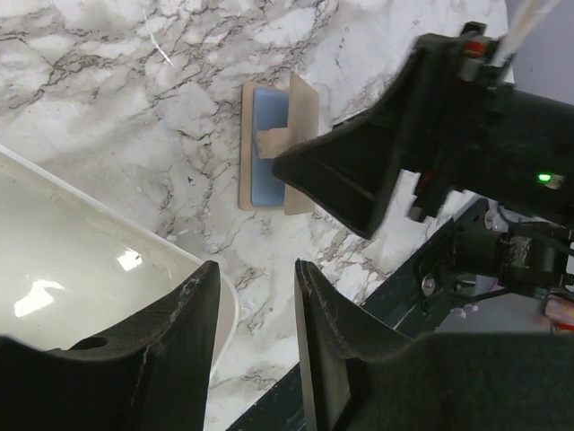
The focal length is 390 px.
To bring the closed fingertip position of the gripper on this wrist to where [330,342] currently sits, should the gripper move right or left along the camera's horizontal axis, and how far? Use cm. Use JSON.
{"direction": "right", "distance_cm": 1.9}

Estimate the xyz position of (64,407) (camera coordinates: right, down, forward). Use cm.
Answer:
(-2.4, 2.1, 4.1)

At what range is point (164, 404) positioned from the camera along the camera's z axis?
0.217 feet

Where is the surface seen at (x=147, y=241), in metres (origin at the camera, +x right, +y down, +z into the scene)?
(-0.100, 0.019, 0.274)

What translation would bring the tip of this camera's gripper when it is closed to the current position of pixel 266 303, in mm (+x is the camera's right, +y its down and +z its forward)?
(-8, 58, 201)

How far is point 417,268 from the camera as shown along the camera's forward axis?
496 mm

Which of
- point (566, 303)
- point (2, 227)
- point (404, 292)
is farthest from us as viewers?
point (566, 303)

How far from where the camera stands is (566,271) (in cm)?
42.0

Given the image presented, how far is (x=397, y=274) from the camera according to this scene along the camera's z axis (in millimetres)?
477

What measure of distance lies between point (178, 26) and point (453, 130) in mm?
205

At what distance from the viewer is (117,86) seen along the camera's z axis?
255 millimetres

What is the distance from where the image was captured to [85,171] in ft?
0.808

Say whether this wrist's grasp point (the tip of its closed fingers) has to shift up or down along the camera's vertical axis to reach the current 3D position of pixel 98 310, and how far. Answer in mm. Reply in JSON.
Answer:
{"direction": "down", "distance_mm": 43}

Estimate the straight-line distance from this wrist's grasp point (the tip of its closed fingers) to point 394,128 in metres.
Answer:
0.096

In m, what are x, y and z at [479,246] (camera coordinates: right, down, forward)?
(0.252, 0.041, 0.512)

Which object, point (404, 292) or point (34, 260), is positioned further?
point (404, 292)

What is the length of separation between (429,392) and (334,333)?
4.7cm

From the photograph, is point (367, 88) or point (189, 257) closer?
point (189, 257)

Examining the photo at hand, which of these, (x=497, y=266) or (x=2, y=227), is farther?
(x=497, y=266)

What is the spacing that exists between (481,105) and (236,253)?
0.213 m

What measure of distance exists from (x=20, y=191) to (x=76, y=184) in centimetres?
3.2

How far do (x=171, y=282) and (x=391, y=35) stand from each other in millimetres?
348

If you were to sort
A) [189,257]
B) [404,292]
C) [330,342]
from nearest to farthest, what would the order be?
1. [330,342]
2. [189,257]
3. [404,292]

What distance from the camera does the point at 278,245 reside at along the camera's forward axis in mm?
354

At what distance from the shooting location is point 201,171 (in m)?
0.298

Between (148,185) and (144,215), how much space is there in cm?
2.2

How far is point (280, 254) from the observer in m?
0.355
